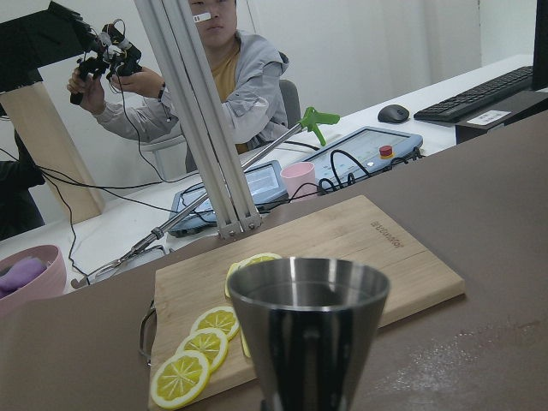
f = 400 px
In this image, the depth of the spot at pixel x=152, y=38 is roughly 0.49 m.
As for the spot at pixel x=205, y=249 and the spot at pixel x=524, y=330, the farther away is the spot at pixel x=205, y=249.
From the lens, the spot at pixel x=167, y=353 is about 0.40 m away.
